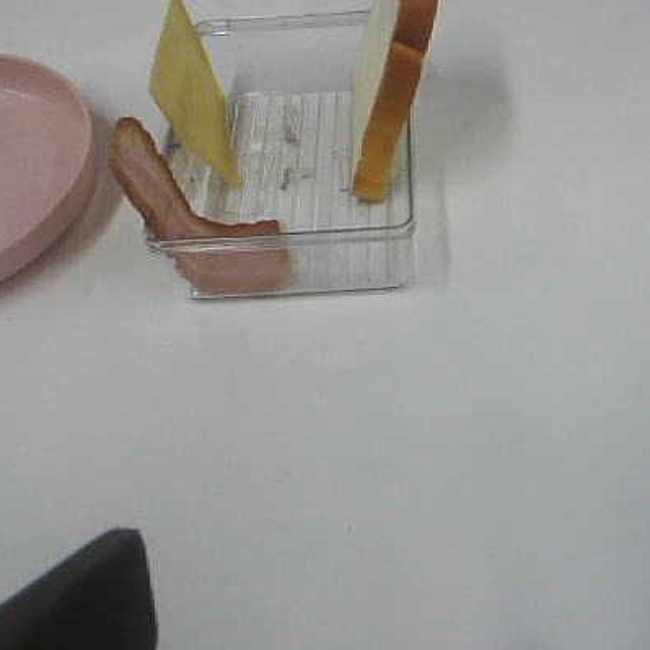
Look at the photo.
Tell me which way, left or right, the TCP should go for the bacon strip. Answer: left
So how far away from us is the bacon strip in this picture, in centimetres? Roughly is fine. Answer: 39
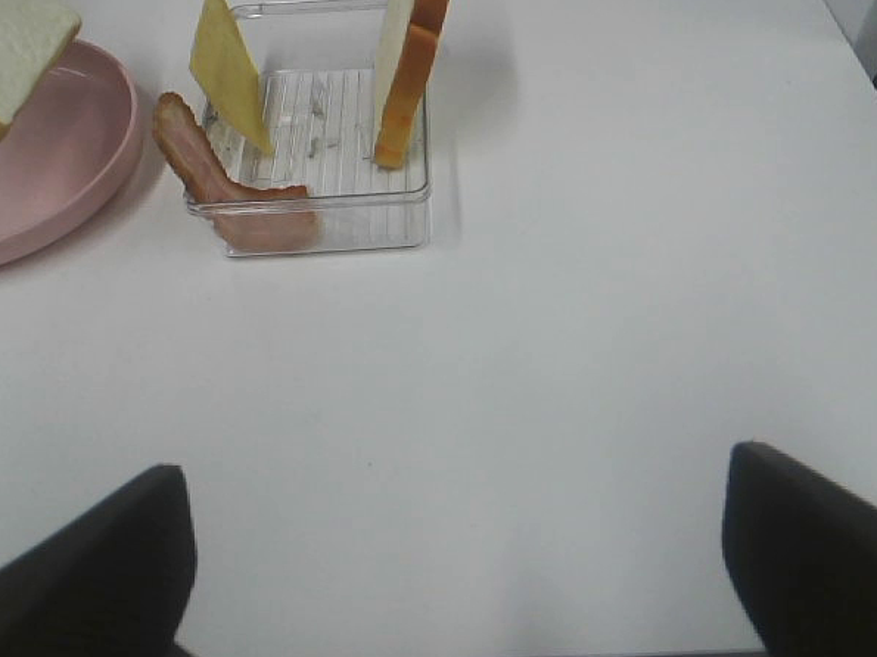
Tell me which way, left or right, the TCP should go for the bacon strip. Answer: left
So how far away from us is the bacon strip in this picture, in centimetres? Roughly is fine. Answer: 42
